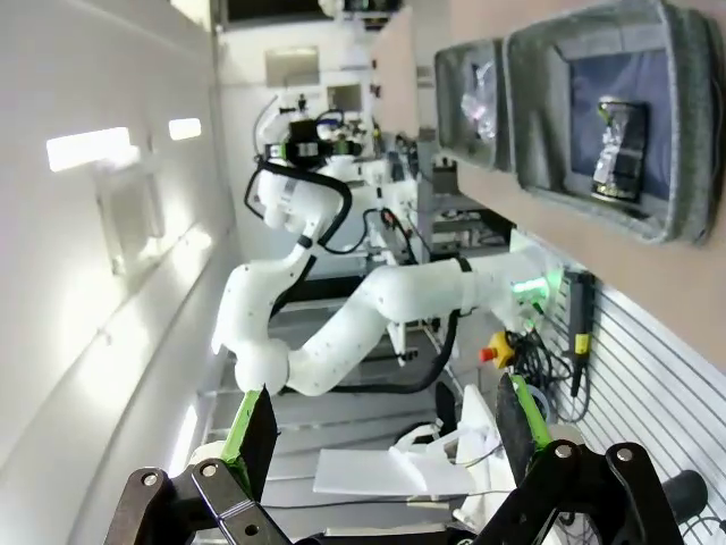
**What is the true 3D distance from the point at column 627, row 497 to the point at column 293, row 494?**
Approximately 338.5 centimetres.

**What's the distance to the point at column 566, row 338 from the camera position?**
That's 79.7 centimetres.

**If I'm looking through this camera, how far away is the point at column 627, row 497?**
7.2 centimetres from the camera.

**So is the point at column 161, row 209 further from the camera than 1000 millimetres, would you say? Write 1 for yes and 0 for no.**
1

